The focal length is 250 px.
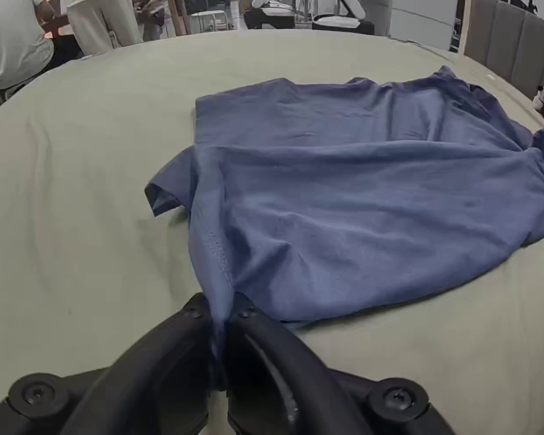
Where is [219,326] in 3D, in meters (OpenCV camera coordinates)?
(-0.019, 0.044, 0.092)

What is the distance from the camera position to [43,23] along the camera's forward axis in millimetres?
719

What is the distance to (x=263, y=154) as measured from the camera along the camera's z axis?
0.619 feet

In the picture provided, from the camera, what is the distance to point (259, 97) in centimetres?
29.1

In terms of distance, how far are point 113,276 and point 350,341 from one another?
0.156 metres

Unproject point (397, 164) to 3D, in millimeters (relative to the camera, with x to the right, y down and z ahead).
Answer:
(114, -44, 206)

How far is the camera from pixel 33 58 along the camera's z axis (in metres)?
0.656

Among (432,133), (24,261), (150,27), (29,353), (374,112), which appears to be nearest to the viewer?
(29,353)

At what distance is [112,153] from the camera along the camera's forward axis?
230 millimetres

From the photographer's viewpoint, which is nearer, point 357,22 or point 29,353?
point 29,353

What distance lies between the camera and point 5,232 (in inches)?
5.89

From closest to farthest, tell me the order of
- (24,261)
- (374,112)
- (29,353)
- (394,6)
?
(29,353) < (24,261) < (374,112) < (394,6)

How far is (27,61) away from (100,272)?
143.4cm

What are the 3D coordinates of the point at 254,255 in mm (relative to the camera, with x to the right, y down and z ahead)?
(-9, 22, 141)

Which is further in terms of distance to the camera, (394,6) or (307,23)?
(307,23)

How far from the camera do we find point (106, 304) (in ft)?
0.431

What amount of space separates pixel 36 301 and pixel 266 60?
1.749ft

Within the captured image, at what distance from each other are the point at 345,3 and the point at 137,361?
10.671ft

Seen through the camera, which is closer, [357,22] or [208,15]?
[208,15]

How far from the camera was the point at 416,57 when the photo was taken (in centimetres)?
59.3

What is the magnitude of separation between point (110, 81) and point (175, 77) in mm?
169

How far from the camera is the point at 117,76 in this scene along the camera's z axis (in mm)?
414

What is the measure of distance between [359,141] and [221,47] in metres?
0.501
